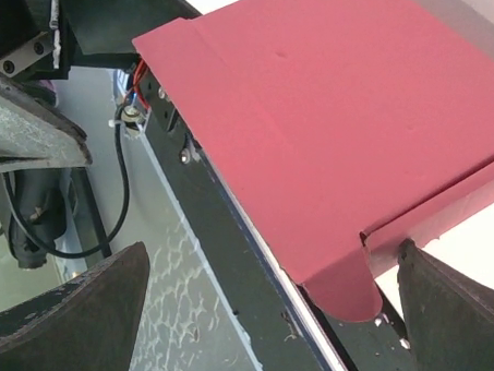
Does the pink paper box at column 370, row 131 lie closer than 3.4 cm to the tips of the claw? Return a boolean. false
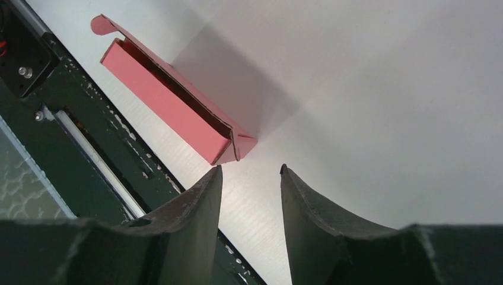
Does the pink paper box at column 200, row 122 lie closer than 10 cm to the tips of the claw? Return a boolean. true
